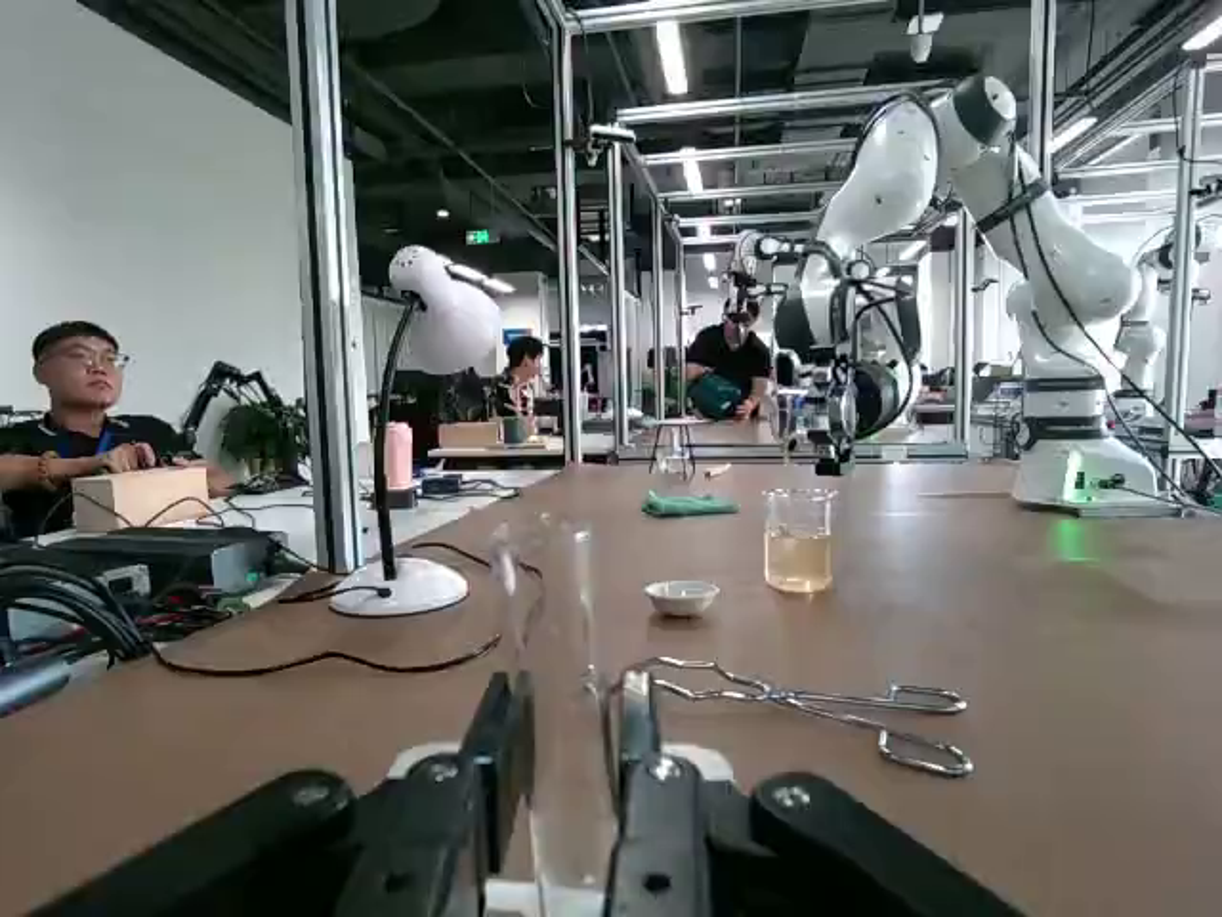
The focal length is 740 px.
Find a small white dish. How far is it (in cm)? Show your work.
Location: (676, 597)
Opposite edges: (652, 599), (713, 599)
Size in the image = 713 - 652 = 61 px
Actual size ≈ 5.5 cm
Distance = focal length * actual size / size in the image = 740 * 5.5 / 61 = 66.7 cm
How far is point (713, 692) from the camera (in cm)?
49.9
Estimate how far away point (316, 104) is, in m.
0.80
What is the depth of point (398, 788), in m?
0.10
